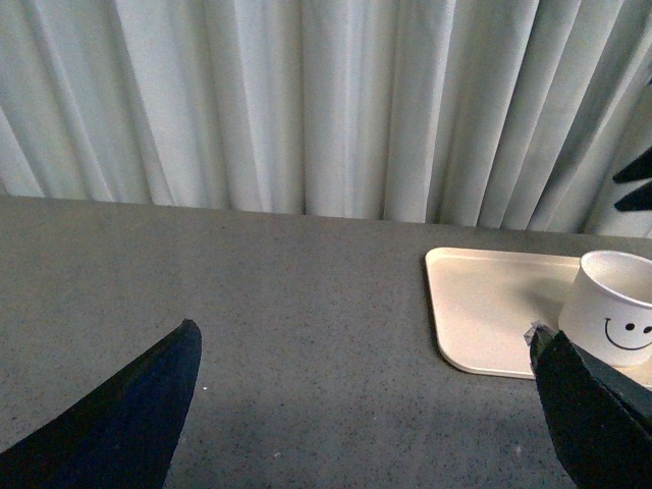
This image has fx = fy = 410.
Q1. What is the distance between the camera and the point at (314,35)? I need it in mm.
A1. 528 millimeters.

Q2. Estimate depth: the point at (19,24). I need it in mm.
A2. 561 millimeters.

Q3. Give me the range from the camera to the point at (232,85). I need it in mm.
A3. 573 millimeters.

